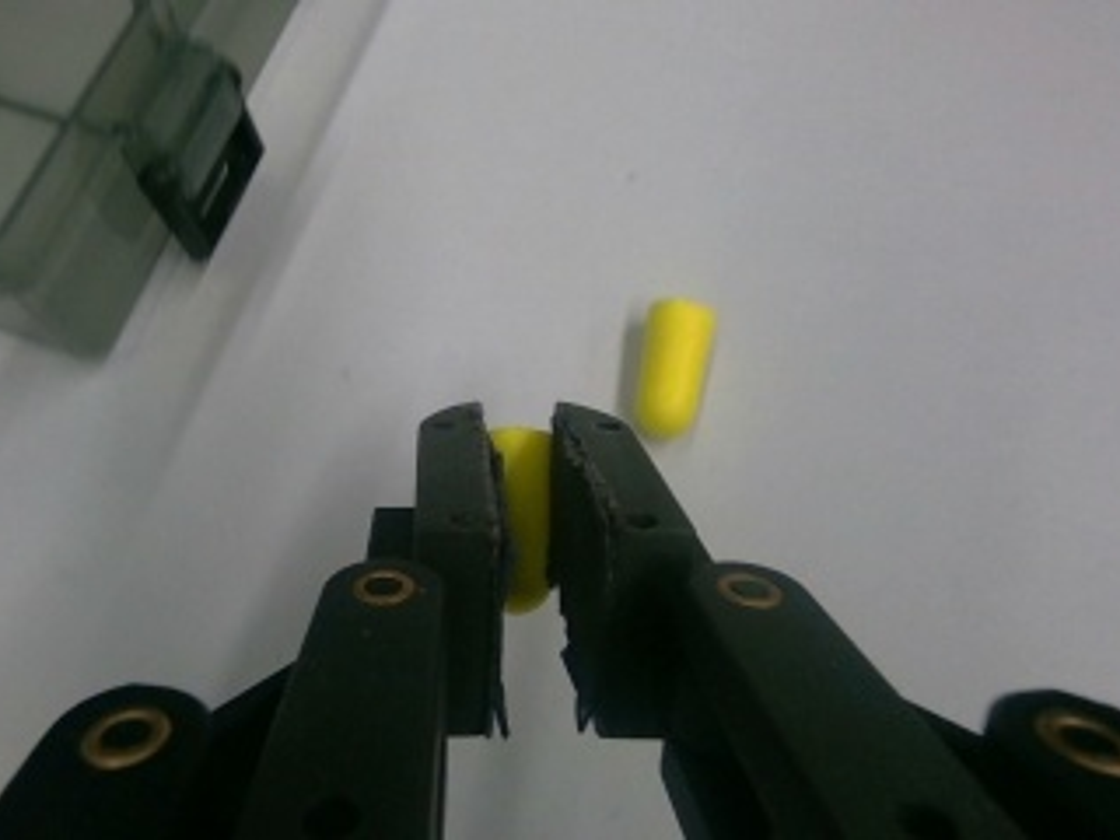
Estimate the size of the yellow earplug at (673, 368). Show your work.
Real size: about 2.5 cm
Edge pixels: (663, 434), (685, 303)
Size in pixels = sqrt((685 - 663)^2 + (434 - 303)^2) = 133 px
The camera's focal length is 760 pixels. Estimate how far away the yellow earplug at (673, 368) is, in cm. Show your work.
Distance = focal length * real size / size in pixels = 760 * 2.5 / 133 = 14.3 cm
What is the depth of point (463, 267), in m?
0.154
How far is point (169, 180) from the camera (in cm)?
12.3
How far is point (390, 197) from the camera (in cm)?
15.8
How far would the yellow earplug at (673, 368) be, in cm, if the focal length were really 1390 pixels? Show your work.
Distance = focal length * real size / size in pixels = 1390 * 2.5 / 133 = 26.1 cm
